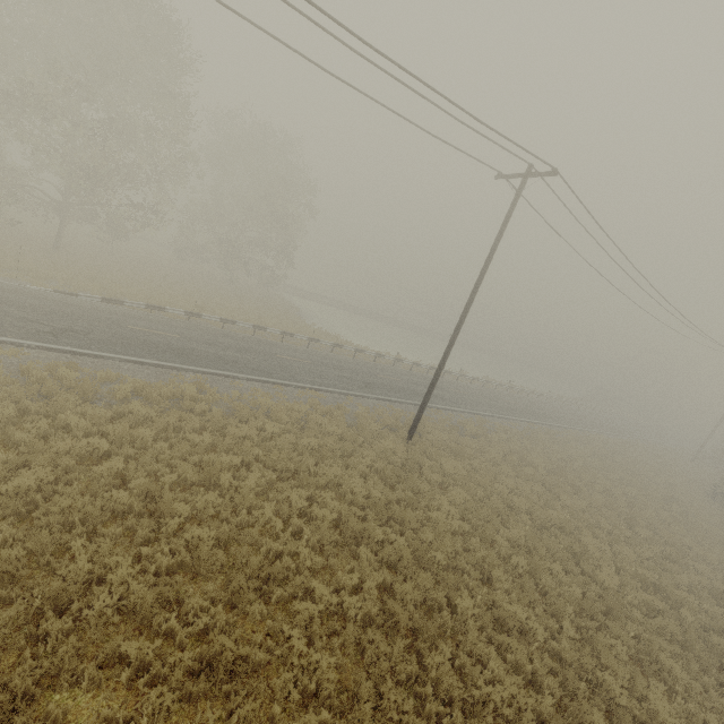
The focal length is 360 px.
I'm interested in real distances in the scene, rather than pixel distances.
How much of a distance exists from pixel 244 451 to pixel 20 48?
28.3 m

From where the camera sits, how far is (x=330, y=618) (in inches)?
286

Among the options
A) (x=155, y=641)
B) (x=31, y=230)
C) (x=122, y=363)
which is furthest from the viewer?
(x=31, y=230)

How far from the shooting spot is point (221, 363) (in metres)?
17.0

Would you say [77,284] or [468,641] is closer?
[468,641]

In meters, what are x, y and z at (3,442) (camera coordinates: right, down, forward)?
(-8.41, 1.90, 8.50)

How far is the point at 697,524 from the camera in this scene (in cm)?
1889

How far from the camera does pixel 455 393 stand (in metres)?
28.8

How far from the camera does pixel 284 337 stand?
27.1 m

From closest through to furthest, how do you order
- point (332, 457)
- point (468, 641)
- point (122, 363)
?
point (468, 641)
point (332, 457)
point (122, 363)

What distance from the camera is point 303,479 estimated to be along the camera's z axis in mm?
10531

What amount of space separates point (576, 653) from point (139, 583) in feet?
31.1

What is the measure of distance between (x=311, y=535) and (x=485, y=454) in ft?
40.3

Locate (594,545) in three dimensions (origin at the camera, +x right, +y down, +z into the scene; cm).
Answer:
(867, 686, 1351)

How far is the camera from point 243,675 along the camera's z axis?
5.44 meters

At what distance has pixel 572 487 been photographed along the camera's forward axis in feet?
59.7

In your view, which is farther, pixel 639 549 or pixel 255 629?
pixel 639 549

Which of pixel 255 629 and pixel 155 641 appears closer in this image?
pixel 155 641

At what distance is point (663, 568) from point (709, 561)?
14.4 ft

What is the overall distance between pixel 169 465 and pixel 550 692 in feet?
33.0

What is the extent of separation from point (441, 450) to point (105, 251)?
113 ft
